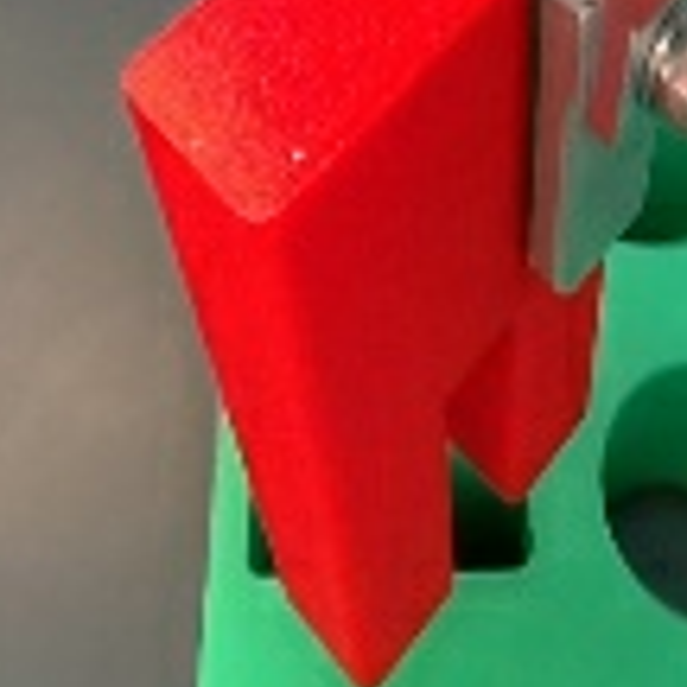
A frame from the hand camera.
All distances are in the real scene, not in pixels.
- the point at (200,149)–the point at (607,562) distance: 145 mm
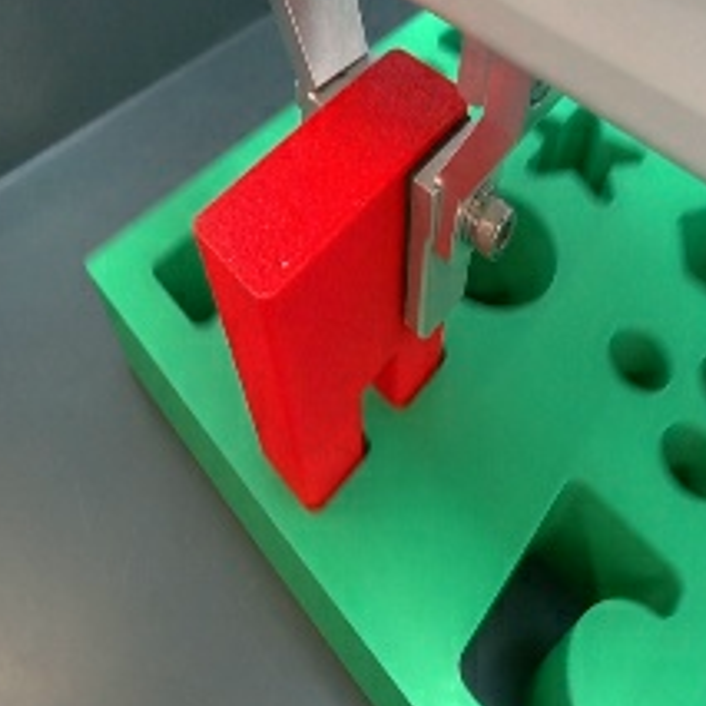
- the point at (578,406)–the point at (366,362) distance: 80 mm
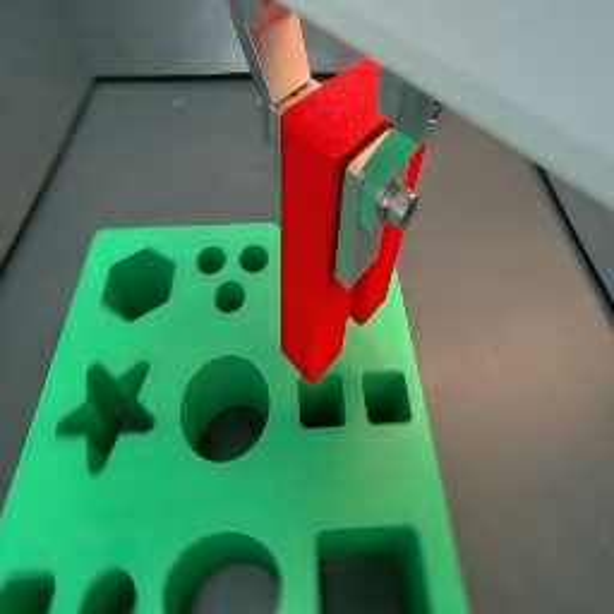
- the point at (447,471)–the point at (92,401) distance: 232 mm
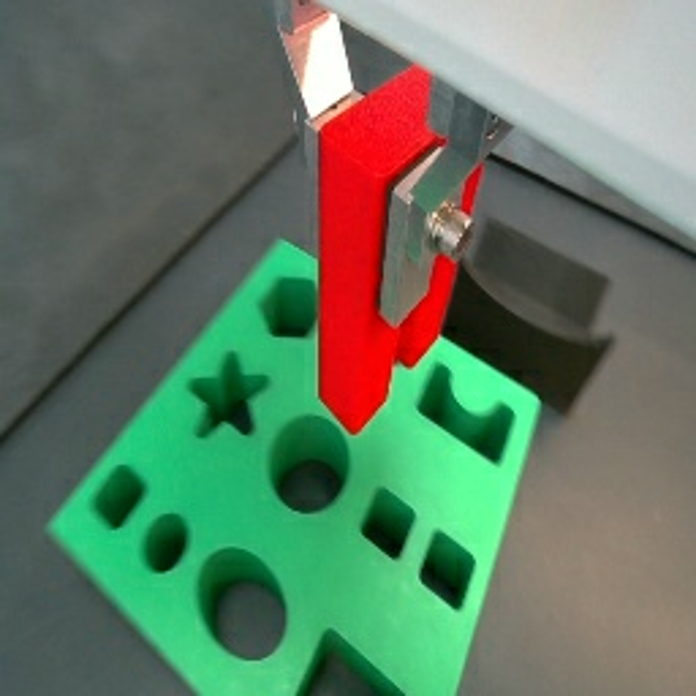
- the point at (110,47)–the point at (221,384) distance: 261 mm
